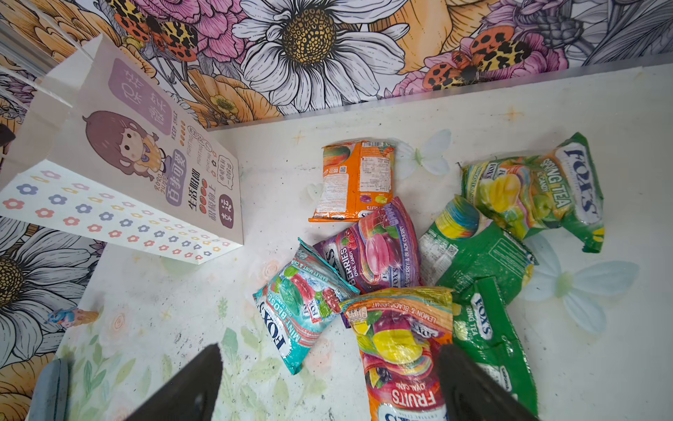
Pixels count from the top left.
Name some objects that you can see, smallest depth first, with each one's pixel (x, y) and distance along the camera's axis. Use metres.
1. orange candy bag: [400, 333]; 0.236 m
2. green candy bag: [483, 329]; 0.240 m
3. green candy bag: [526, 196]; 0.261 m
4. green candy bag: [463, 246]; 0.275 m
5. white paper gift bag: [108, 156]; 0.276 m
6. red fruit candy bag: [380, 251]; 0.310 m
7. teal mint candy bag: [294, 307]; 0.332 m
8. orange candy bag: [358, 175]; 0.379 m
9. small ice cream figurine: [74, 316]; 0.498 m

